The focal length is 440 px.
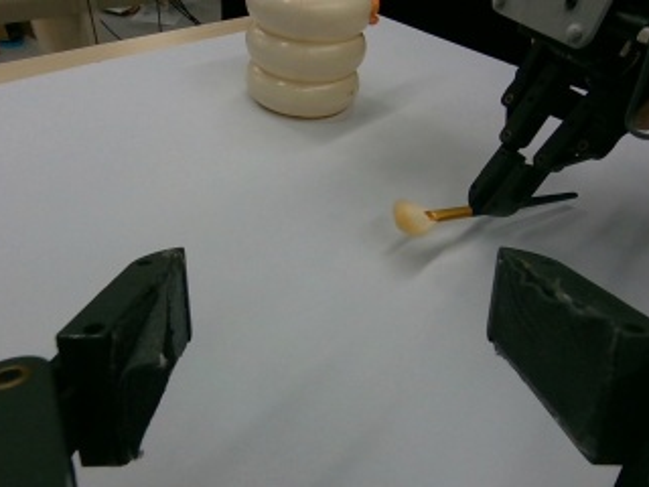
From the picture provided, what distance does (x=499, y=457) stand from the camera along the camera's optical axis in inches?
7.51

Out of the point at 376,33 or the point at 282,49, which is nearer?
the point at 282,49

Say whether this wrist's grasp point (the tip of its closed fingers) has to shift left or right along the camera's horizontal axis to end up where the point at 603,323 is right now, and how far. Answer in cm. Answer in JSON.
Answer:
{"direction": "right", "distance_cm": 3.8}

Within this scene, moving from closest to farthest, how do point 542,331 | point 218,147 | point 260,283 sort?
point 542,331 < point 260,283 < point 218,147

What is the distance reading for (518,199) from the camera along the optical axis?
0.903 feet

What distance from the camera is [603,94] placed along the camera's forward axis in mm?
227

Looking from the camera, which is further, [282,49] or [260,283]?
[282,49]

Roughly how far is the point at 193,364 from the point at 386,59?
432 mm

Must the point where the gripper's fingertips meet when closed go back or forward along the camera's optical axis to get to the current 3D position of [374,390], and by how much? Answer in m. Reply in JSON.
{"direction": "forward", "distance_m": 0.092}

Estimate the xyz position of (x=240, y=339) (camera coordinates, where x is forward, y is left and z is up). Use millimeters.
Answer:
(215, 42, -47)

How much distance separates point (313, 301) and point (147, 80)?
0.296 metres

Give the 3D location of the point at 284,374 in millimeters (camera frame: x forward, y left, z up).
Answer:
(205, 19, -61)

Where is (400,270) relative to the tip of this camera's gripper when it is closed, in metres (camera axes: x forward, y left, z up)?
(0.151, -0.040, -0.009)

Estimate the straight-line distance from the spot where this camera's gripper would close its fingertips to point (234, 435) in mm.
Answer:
108

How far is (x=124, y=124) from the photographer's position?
1.130 ft

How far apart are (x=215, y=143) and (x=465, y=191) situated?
19.5 cm

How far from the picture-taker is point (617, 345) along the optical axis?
0.218 ft

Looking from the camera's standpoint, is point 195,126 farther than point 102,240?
Yes

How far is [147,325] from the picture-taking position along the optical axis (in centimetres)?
7.6

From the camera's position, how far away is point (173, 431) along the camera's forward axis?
17.9 cm

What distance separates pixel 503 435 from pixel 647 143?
380 millimetres

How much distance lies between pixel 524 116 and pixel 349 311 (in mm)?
156

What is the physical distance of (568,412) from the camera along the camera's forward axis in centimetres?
7.7

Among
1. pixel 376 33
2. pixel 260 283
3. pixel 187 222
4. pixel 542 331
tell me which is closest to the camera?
pixel 542 331

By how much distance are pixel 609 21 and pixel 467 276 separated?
0.143 meters

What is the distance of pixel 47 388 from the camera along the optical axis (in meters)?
0.059

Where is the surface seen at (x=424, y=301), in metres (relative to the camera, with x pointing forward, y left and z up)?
(0.250, -0.056, -0.032)
